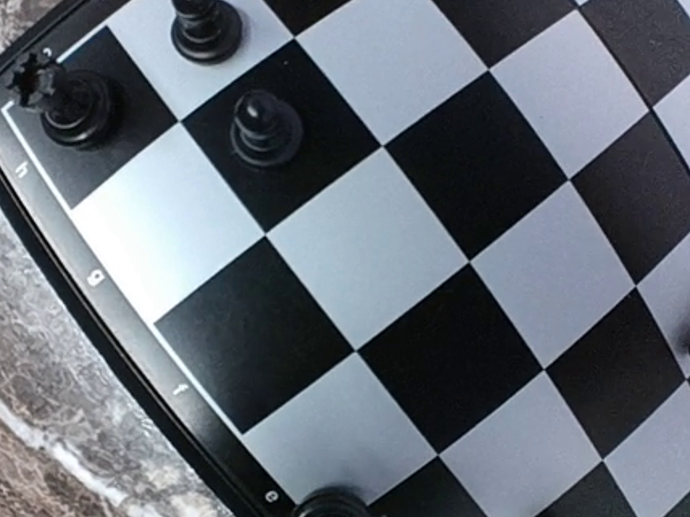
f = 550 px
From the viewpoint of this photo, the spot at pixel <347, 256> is 0.12 m away.
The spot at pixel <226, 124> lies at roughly 0.12 m from the camera.
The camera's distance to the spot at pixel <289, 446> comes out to 0.12 m.
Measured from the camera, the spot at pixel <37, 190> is 0.11 m away.
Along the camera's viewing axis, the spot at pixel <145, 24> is 0.11 m out.
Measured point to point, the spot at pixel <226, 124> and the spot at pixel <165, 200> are 0.02 m apart.
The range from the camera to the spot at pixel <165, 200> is 0.11 m.
